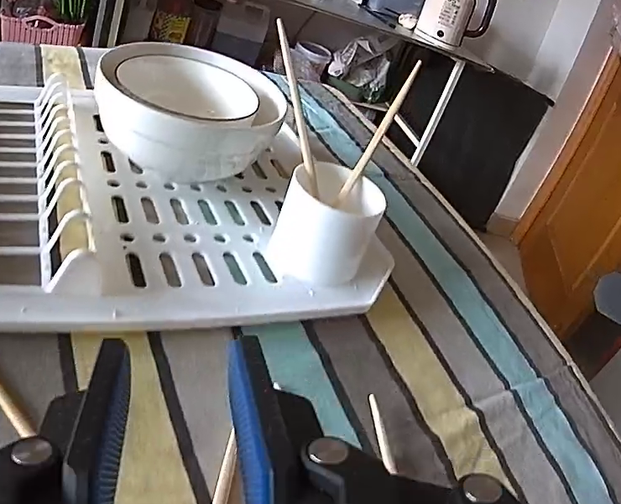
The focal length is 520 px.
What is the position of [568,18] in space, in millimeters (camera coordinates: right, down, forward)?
(1168, -935, 1851)

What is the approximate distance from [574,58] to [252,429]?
2.259 m

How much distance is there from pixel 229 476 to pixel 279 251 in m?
0.171

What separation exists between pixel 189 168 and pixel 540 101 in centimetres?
197.6

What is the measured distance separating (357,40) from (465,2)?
39.8cm

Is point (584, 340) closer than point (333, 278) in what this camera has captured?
No

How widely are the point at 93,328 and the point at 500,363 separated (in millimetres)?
312

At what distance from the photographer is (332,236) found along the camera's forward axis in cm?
33.7

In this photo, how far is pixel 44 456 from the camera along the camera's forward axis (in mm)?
69

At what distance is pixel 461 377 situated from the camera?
14.43 inches

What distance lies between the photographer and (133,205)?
14.03 inches

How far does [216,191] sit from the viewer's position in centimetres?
41.1

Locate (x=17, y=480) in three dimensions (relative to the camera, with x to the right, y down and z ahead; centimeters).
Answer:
(-4.1, 3.5, 6.3)

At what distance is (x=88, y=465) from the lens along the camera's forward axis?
0.235 ft

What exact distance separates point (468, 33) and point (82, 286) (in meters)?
1.474

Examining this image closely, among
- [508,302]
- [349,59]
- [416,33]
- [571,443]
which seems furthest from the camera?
[349,59]

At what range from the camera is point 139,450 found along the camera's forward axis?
22.5 centimetres

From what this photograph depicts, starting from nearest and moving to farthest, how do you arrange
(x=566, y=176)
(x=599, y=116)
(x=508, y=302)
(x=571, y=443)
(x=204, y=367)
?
(x=204, y=367) < (x=571, y=443) < (x=508, y=302) < (x=599, y=116) < (x=566, y=176)

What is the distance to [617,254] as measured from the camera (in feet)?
4.891

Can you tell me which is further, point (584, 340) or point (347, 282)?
point (584, 340)

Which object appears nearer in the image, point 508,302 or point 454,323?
point 454,323

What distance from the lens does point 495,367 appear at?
392mm

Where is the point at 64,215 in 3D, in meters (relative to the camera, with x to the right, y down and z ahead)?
(-0.156, -0.023, 0.302)
